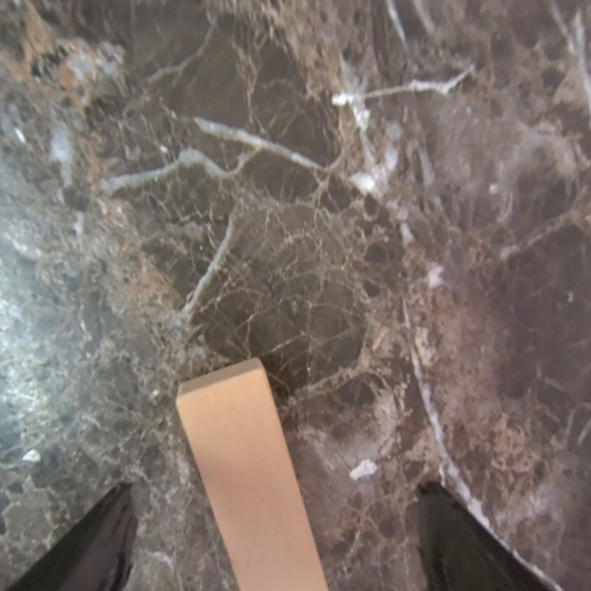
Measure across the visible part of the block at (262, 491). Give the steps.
True span ≈ 2.9 cm
Edge pixels: (211, 507), (296, 481)
Apparent span = √((296 − 211)² + (507 − 481)²) = 89 px
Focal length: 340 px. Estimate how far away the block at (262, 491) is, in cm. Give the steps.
Distance from the camera = focal length × true span ÷ apparent span = 340 × 2.9 ÷ 89 = 11.1 cm
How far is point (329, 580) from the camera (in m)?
0.14
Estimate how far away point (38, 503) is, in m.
0.12
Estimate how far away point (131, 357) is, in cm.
11.5
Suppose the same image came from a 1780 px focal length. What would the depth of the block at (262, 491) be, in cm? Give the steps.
Distance from the camera = focal length × true span ÷ apparent span = 1780 × 2.9 ÷ 89 = 58.0 cm
